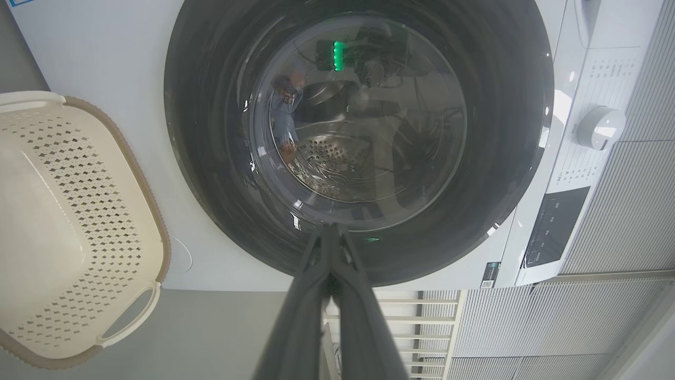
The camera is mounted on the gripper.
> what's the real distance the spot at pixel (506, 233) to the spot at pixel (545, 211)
Approximately 3.0 inches.
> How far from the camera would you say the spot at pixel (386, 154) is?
Approximately 16.1 inches.
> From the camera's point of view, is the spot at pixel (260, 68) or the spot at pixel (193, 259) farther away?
The spot at pixel (193, 259).
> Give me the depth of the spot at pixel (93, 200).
Approximately 16.1 inches.
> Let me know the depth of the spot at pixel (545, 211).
Approximately 17.6 inches.
